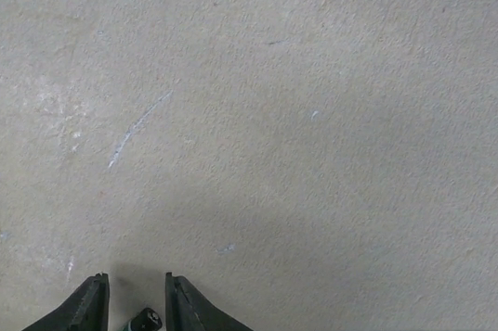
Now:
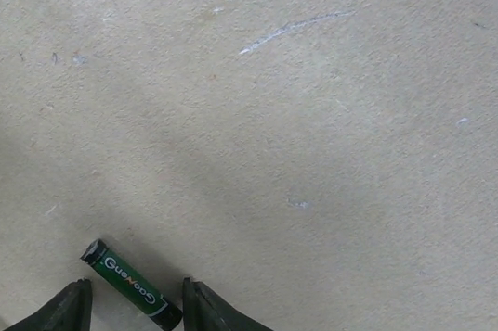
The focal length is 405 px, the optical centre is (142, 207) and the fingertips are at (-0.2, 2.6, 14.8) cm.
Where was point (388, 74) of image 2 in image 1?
[229, 116]
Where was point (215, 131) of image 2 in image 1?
[126, 230]
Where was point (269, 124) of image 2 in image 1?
[164, 203]
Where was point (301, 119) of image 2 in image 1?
[185, 185]
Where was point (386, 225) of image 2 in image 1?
[312, 227]
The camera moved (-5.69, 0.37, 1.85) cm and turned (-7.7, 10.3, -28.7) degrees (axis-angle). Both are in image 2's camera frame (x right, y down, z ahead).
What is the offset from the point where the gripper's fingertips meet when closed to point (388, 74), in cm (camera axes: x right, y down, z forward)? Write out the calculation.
In image 1: (229, 116)
Lens distortion: small
Without the rotation = (229, 116) rotated by (7.7, -10.3, 28.7) degrees = (205, 99)
Shift in x = 205 − 388 = -183 px
Pixels from centre = 205 − 142 = 63 px
Depth = (focal length × move right − pixels from centre × move ahead) / shift = (405 × (-5.69) − 63 × 1.85) / (-183) = (-2304.45 − 116.55) / (-183) = -2421 / (-183) = 13.2 cm
Right of the camera = (x − centre x) × depth / focal length = (388 − 142) × 13.2 / 405 = 8.0 cm
Down from the camera = (y − centre y) × depth / focal length = (74 − 207) × 13.2 / 405 = -4.3 cm
From the fingertips = (right, down, depth) − fingertips = (8.0, -4.3, 13.2) − (-0.2, 2.6, 14.8) = (8.2, -6.9, -1.6) cm
Would closing now pinch that exact spot? no
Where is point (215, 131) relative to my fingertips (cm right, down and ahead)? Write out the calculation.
In image 1: (126, 230)
Lens distortion: small
Without the rotation = (126, 230) rotated by (7.7, -10.3, 28.7) degrees = (59, 148)
Shift in x = 59 − 215 = -156 px
Pixels from centre = 59 − 142 = -83 px
Depth = (focal length × move right − pixels from centre × move ahead) / shift = (405 × (-5.69) − (-83) × 1.85) / (-156) = (-2304.45 − (-153.55)) / (-156) = -2150.9 / (-156) = 13.8 cm
Right of the camera = (x − centre x) × depth / focal length = (215 − 142) × 13.8 / 405 = 2.5 cm
Down from the camera = (y − centre y) × depth / focal length = (131 − 207) × 13.8 / 405 = -2.6 cm
From the fingertips = (right, down, depth) − fingertips = (2.5, -2.6, 13.8) − (-0.2, 2.6, 14.8) = (2.7, -5.2, -1.0) cm
Would closing now pinch that exact spot? no
